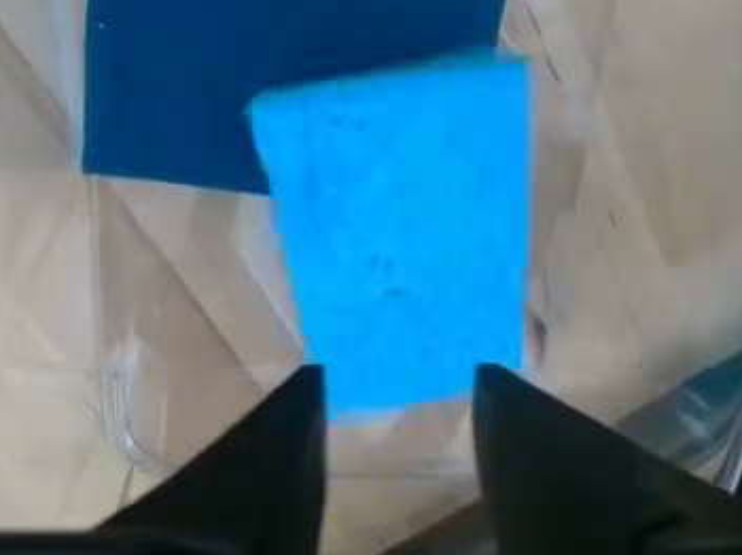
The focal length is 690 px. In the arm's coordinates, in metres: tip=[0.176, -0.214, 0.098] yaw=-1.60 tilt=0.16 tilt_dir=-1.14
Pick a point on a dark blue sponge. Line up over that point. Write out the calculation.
Dark blue sponge: at (208, 66)
Going straight down, the gripper lands at: (343, 278)
Error right in the picture ~ -0.033 m
Error up in the picture ~ 0.053 m
Picture right, in the arm's axes = (cos(yaw), sin(yaw)) = (cos(-1.60), sin(-1.60)) = (-0.029, -1.000)
Picture up, in the arm's axes = (-sin(yaw), cos(yaw)) = (1.000, -0.029)
Move = error right * picture right + error up * picture up = -0.033 * (-0.029, -1.000) + 0.053 * (1.000, -0.029) = (0.054, 0.031) m
Target = tip + move = (0.176, -0.214) + (0.054, 0.031) = (0.230, -0.183) m
Distance to move = sqrt(0.054**2 + 0.031**2) = 0.062 m
Already lined up (within 0.02 m)? 0.062 >= 0.02, so no
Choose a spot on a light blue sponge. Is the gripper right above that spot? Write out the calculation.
Light blue sponge: at (389, 242)
Going straight down, the gripper lands at: (343, 278)
Error right in the picture ~ 0.012 m
Error up in the picture ~ 0.009 m
Picture right, in the arm's axes = (cos(yaw), sin(yaw)) = (cos(-1.60), sin(-1.60)) = (-0.029, -1.000)
Picture up, in the arm's axes = (-sin(yaw), cos(yaw)) = (1.000, -0.029)
Move = error right * picture right + error up * picture up = 0.012 * (-0.029, -1.000) + 0.009 * (1.000, -0.029) = (0.009, -0.012) m
Target = tip + move = (0.176, -0.214) + (0.009, -0.012) = (0.185, -0.226) m
Distance to move = sqrt(0.009**2 + (-0.012)**2) = 0.015 m
Lined up (within 0.02 m)? 0.015 < 0.02, so yes
